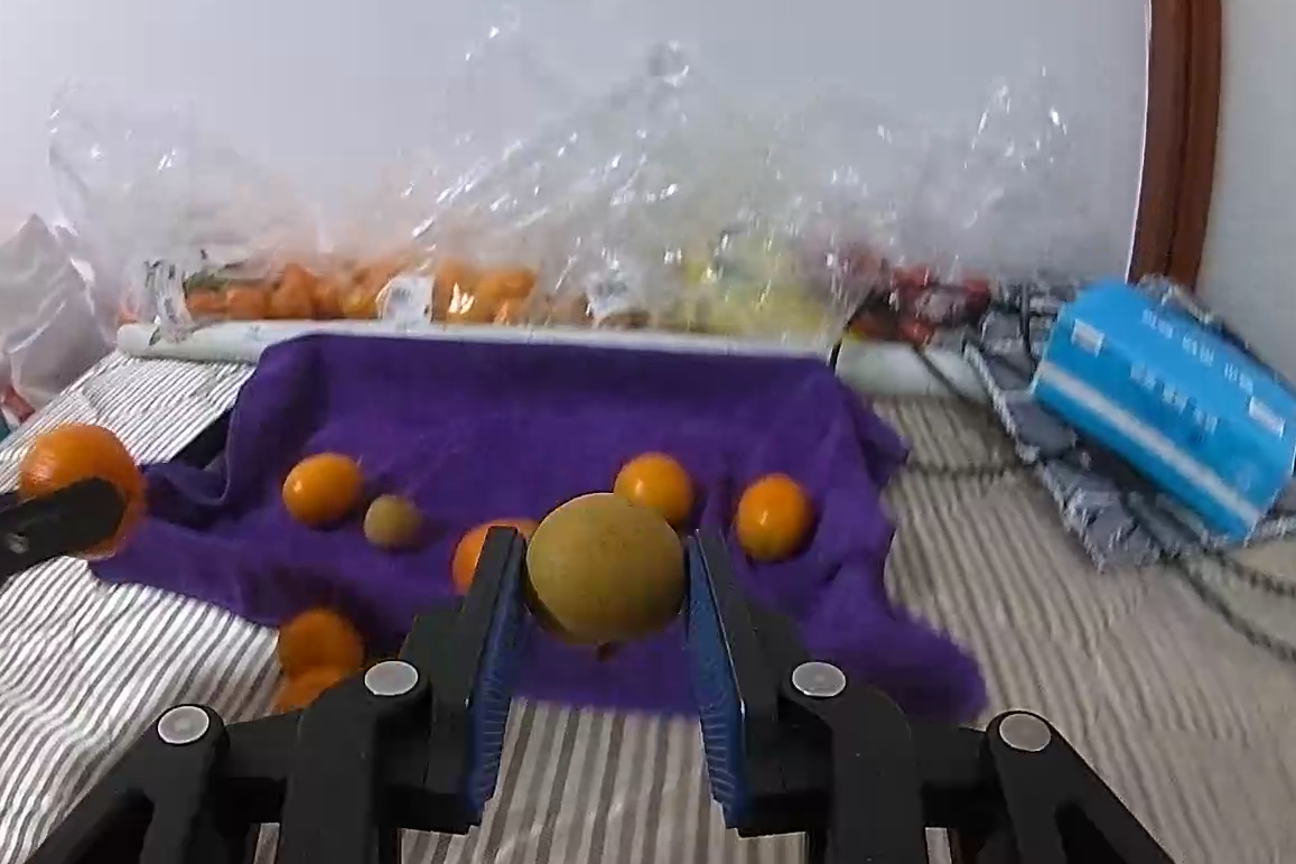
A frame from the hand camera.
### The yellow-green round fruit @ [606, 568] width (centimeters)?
Around 2.5 cm

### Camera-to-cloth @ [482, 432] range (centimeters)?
Around 38.0 cm

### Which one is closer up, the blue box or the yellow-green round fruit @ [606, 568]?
The yellow-green round fruit

